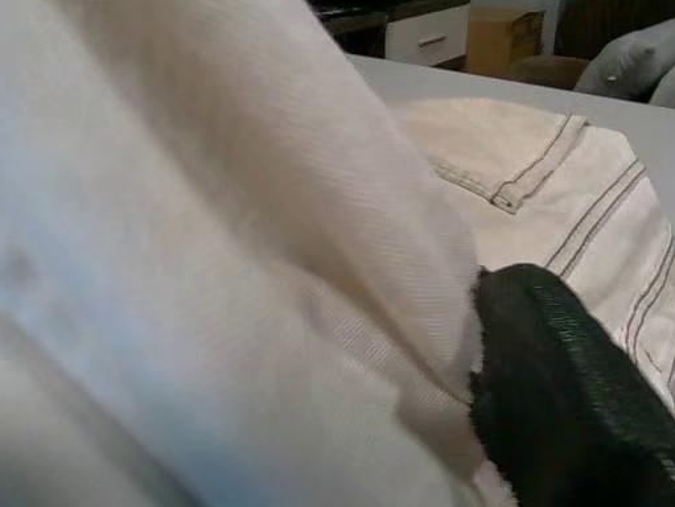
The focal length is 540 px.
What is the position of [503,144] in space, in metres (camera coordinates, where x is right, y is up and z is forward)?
(0.100, 0.065, 0.313)

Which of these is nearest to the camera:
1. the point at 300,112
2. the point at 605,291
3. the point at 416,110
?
the point at 300,112

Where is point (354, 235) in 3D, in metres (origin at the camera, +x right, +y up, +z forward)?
(0.002, 0.002, 0.076)

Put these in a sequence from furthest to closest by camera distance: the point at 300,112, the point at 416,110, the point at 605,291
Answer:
the point at 416,110, the point at 605,291, the point at 300,112

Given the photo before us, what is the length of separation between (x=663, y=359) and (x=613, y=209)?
0.081m

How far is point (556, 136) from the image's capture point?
1.070 feet

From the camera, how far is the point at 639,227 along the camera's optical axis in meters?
0.283

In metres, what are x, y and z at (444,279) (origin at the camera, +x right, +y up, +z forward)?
(0.017, -0.004, 0.083)

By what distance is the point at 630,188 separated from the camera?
294 mm

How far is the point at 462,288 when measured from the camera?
86 mm

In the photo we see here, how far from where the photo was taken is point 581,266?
240 millimetres

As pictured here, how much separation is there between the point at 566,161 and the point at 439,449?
0.266 meters

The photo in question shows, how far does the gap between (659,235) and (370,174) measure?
0.950 ft

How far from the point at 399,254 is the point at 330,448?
2.9cm

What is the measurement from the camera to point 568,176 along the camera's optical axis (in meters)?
0.291

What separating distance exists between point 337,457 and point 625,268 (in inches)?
9.70

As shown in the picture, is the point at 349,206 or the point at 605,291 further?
the point at 605,291

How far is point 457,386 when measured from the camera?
0.275ft

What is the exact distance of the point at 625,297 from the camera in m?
0.255

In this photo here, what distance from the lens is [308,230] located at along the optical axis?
0.252ft

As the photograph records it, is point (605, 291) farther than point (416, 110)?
No
